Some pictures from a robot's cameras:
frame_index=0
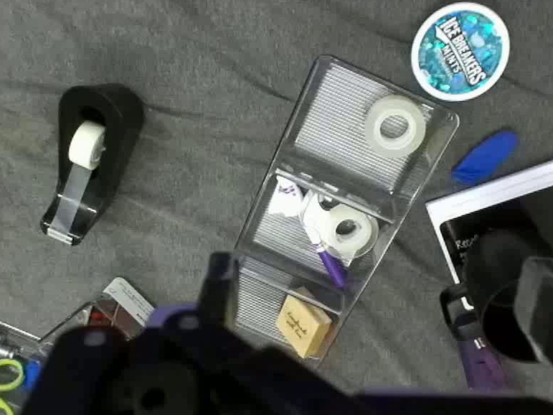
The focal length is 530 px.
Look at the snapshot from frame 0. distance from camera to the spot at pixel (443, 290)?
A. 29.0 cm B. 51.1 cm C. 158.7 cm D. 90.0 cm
B

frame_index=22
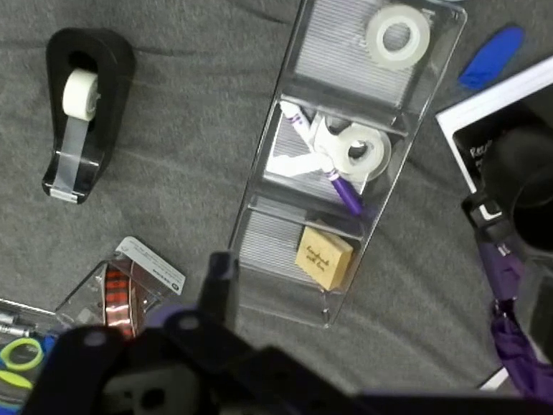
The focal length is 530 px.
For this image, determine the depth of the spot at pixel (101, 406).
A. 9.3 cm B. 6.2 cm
A

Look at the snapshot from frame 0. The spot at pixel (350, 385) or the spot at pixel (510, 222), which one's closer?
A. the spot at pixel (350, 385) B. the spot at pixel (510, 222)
B

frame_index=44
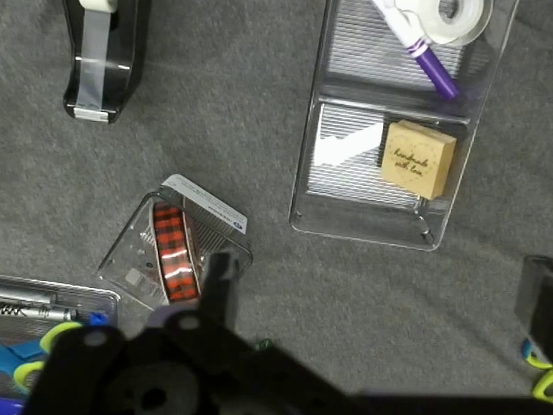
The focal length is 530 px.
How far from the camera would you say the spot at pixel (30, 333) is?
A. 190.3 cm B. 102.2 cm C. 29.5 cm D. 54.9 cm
D

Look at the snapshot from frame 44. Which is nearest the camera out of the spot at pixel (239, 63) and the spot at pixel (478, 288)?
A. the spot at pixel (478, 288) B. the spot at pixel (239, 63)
B

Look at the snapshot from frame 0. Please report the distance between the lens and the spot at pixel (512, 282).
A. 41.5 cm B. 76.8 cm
A

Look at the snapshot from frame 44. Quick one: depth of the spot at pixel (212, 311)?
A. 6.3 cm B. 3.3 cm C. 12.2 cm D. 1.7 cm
C

